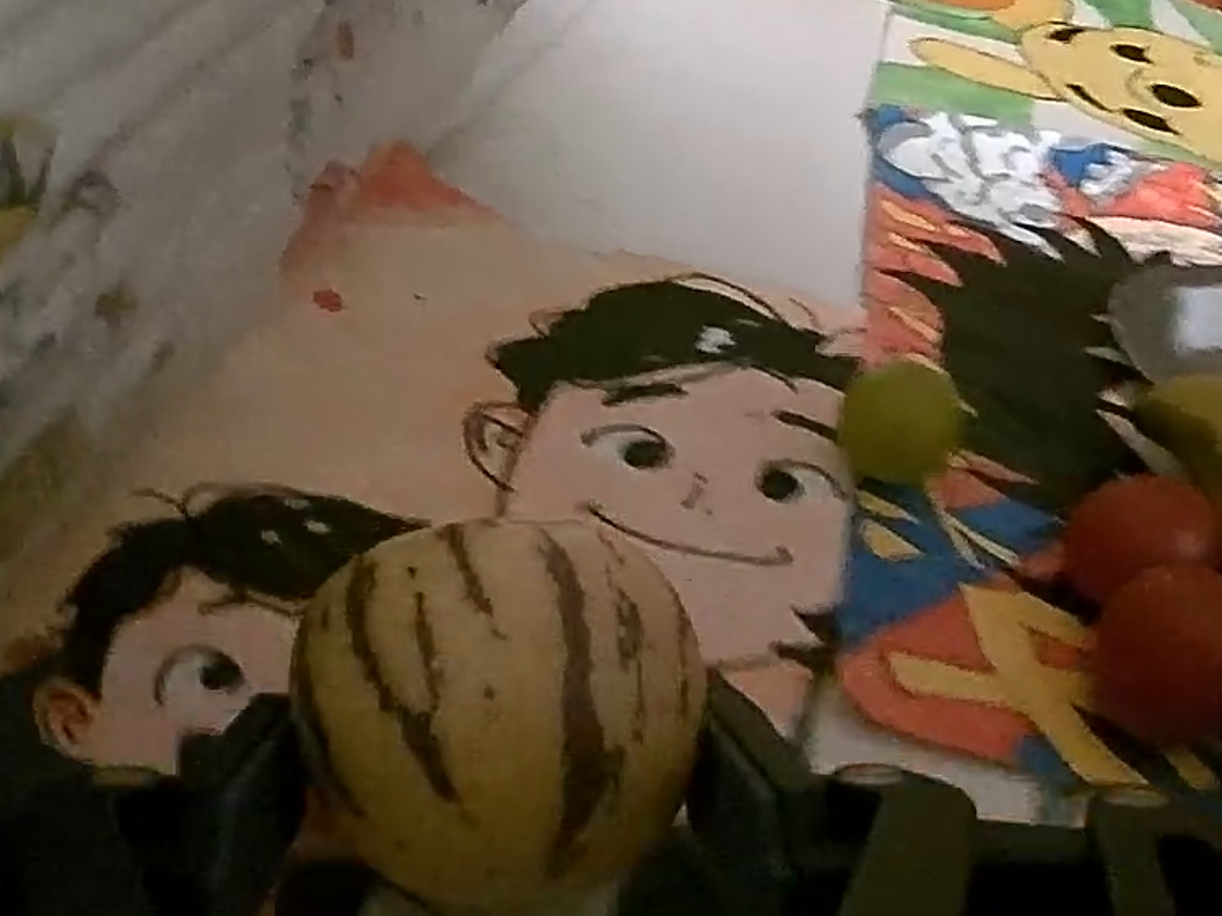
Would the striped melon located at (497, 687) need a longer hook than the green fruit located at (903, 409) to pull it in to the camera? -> no
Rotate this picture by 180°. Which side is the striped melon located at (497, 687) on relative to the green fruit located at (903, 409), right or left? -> right
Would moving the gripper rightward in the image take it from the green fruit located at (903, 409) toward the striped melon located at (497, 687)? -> no
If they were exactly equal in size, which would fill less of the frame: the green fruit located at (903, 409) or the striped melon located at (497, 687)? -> the green fruit
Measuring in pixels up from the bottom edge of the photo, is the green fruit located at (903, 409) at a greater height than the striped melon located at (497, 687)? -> yes
